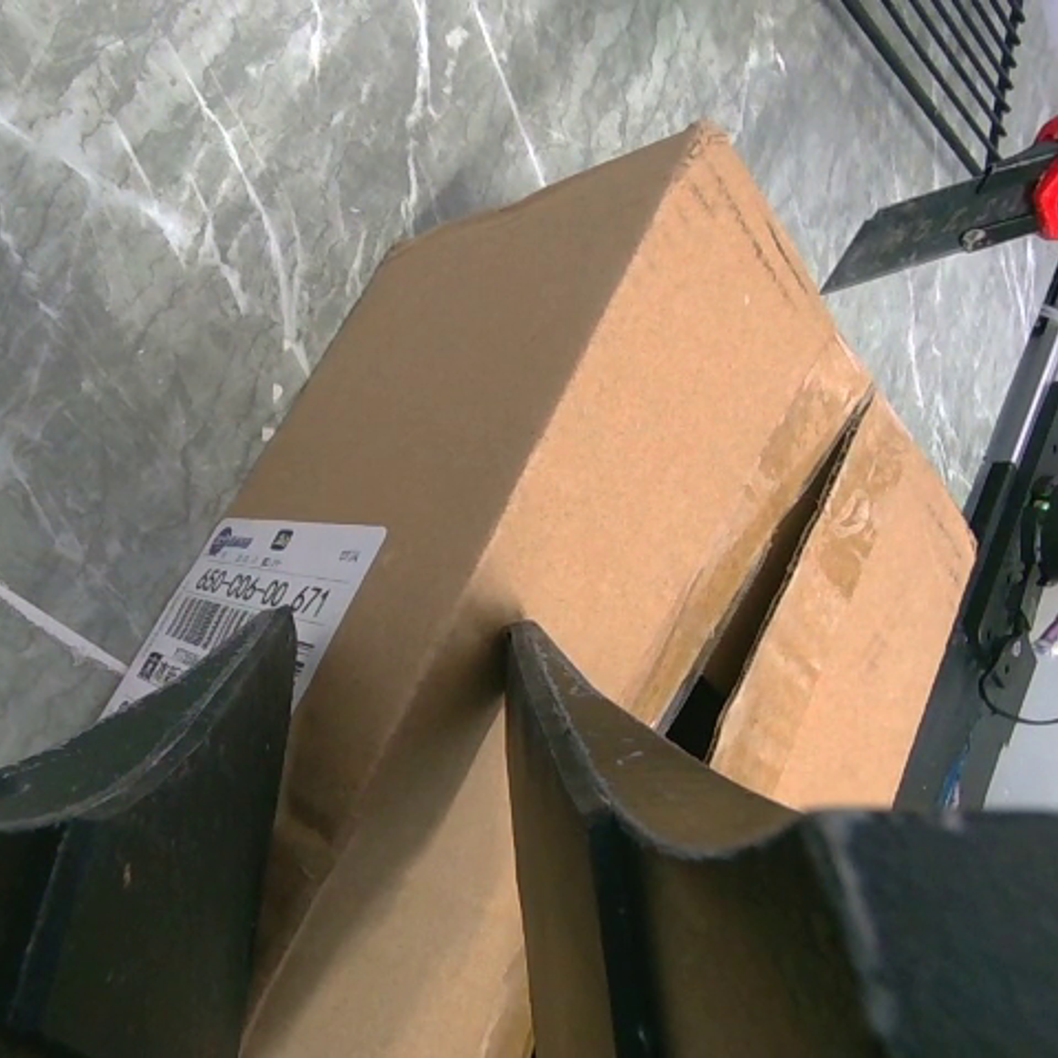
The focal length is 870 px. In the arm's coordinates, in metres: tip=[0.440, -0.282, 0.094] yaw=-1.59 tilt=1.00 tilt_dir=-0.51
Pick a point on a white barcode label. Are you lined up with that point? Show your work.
White barcode label: pixel (307, 567)
Going straight down, the gripper lands at: (395, 637)
Error right in the picture ≈ 0.000 m
Error up in the picture ≈ 0.010 m
Picture right, in the arm's axes = (cos(yaw), sin(yaw)) = (cos(-1.59), sin(-1.59)) = (-0.019, -1.000)
Picture up, in the arm's axes = (-sin(yaw), cos(yaw)) = (1.000, -0.019)
Move = error right · picture right + error up · picture up = 0.000 · (-0.019, -1.000) + 0.010 · (1.000, -0.019) = (0.010, 0.000) m
New position = tip + move = (0.440, -0.282) + (0.010, 0.000) = (0.450, -0.282) m
Length of the move = √(0.010² + 0.000²) = 0.010 m
Lined up (within 0.02 m)? 0.010 < 0.02, so yes
